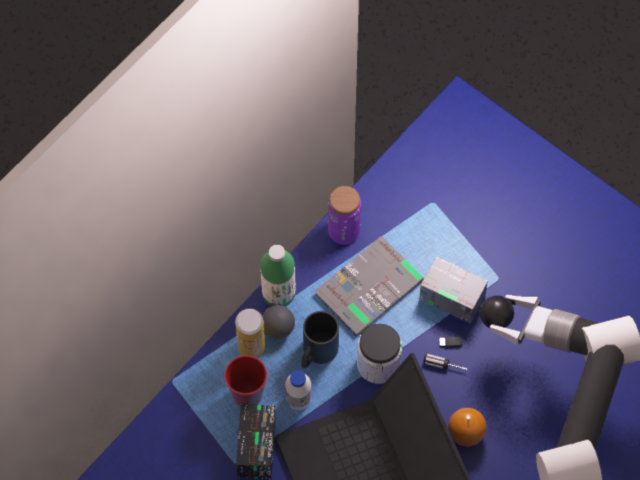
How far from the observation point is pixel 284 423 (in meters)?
4.055

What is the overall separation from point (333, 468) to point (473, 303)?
1.391 feet

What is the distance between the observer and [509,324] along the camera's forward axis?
3.999 metres

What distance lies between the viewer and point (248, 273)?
502.3 centimetres

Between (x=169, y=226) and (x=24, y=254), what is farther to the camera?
(x=169, y=226)

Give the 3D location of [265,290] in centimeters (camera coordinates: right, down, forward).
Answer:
(-10.7, 9.9, 411.0)

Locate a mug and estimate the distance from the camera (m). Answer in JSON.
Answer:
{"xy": [320, 338], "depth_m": 4.126}

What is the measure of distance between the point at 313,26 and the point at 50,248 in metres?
0.785

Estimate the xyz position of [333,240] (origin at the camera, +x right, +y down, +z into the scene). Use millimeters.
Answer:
(27, 1, 4215)

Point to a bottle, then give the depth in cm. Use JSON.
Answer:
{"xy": [298, 390], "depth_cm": 398.8}

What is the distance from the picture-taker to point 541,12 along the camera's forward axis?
18.009ft

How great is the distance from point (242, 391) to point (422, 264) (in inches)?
17.73

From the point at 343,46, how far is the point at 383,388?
2.963 ft

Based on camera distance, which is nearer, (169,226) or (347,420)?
(347,420)

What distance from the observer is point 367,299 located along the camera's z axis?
4.150 meters

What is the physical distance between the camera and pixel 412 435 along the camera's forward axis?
395.3cm

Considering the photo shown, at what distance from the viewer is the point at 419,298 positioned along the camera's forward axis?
163.77 inches

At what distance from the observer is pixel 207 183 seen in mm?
4419
